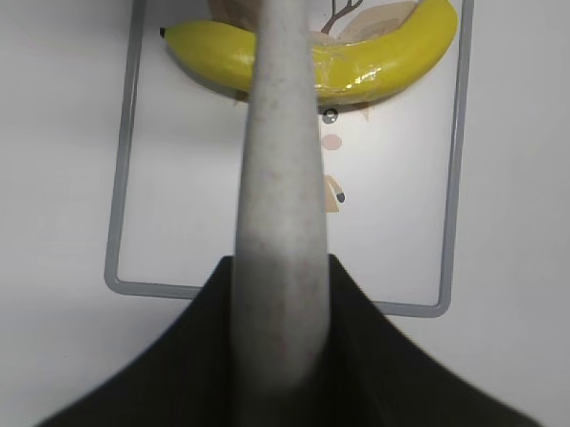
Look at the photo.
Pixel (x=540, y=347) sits 0.323 m from the camera.
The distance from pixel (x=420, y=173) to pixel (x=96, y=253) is 0.217 m.
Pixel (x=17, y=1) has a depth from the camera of 0.301 m.
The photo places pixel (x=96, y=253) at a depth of 0.304 m.
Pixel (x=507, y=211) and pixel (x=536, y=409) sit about 0.134 m from each other.
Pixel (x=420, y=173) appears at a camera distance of 0.312 m.
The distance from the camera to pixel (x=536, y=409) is 0.323 m.
